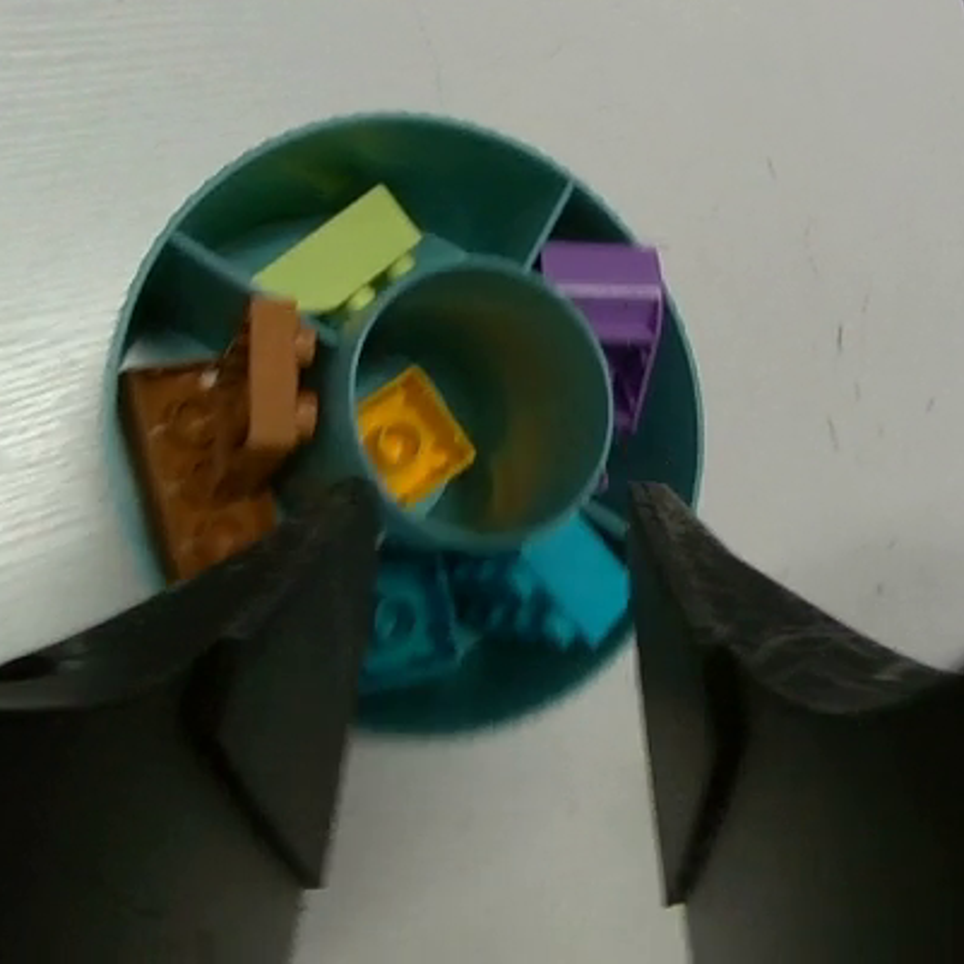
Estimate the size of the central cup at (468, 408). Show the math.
Real size ≈ 6.5 cm
Edge pixels: (345, 329), (593, 490)
Apparent size = √((593 - 345)² + (490 - 329)²) = 296 px
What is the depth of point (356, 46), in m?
0.332
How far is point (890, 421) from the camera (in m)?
0.421
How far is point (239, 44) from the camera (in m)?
0.313
